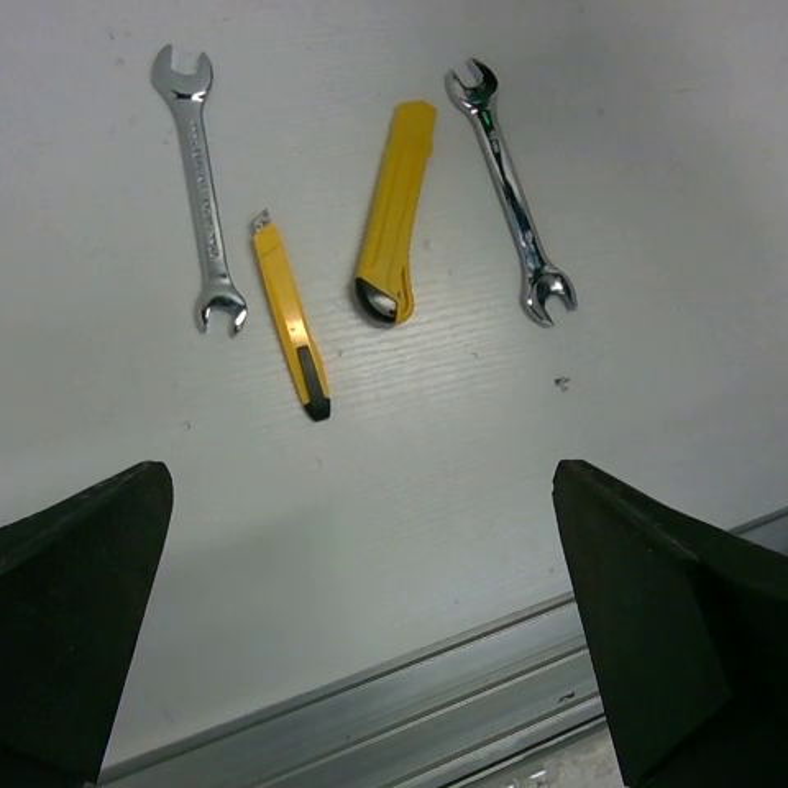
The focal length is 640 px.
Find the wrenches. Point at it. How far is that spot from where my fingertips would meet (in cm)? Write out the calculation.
Where the fingertips would meet: at (359, 473), depth ~ 14.9 cm
Wrenches: at (196, 189), depth ~ 31.6 cm
Ahead = object depth - fingertip depth = 31.6 - 14.9 = 16.7 cm
Right of the fingertips ~ -8.8 cm
Down from the fingertips ~ -12.2 cm
Distance = sqrt(ahead**2 + right**2 + down**2) = sqrt(16.7**2 + (-8.8)**2 + (-12.2)**2) = 22.5 cm
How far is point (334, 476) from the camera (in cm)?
32.6
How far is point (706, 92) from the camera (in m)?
0.40
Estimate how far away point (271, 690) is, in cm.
31.3
